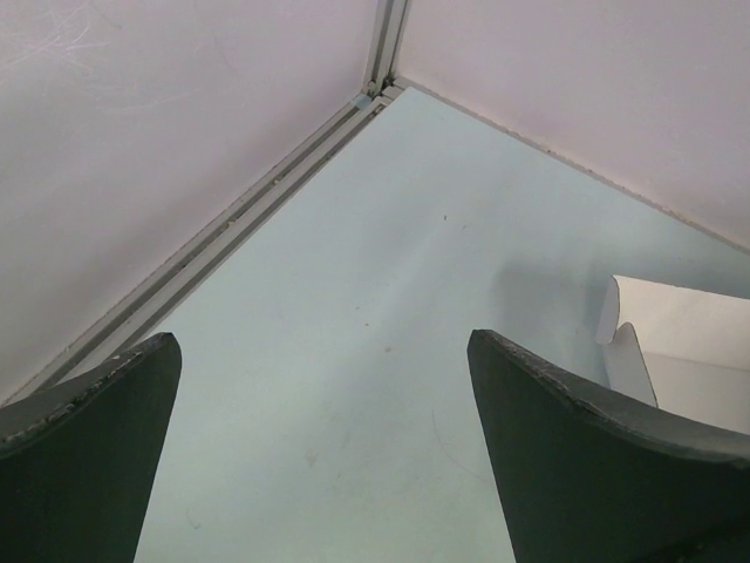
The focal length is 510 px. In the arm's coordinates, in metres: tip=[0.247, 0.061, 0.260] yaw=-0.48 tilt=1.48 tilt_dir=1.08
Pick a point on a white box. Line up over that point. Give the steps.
White box: pixel (713, 354)
Spot straight below the gripper: (291, 514)
Gap right in the image ≈ 0.347 m
Gap up in the image ≈ 0.122 m
Image right, in the arm's axes = (cos(yaw), sin(yaw)) = (cos(-0.48), sin(-0.48)) = (0.887, -0.462)
Image up, in the arm's axes = (-sin(yaw), cos(yaw)) = (0.462, 0.887)
Move = gap right × image right + gap up × image up = 0.347 × (0.887, -0.462) + 0.122 × (0.462, 0.887) = (0.364, -0.052) m
Goal = tip + move = (0.247, 0.061) + (0.364, -0.052) = (0.611, 0.009) m
Length of the move = √(0.364² + (-0.052)²) = 0.368 m
Lined up before the move (within 0.02 m)? 0.368 ≥ 0.02, so no
